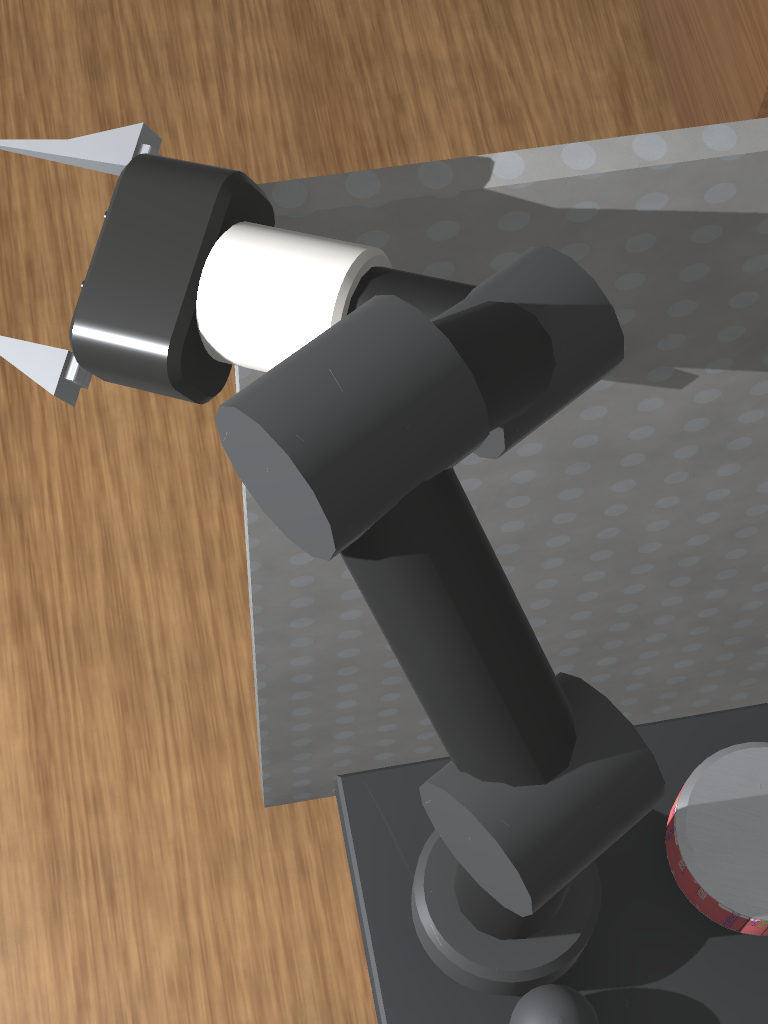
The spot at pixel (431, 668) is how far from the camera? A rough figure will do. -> 68 cm
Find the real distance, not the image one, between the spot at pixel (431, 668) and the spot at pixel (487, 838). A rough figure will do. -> 7 cm
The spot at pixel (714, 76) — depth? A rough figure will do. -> 196 cm
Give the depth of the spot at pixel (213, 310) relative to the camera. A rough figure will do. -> 84 cm
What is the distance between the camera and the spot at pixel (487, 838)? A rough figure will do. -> 70 cm
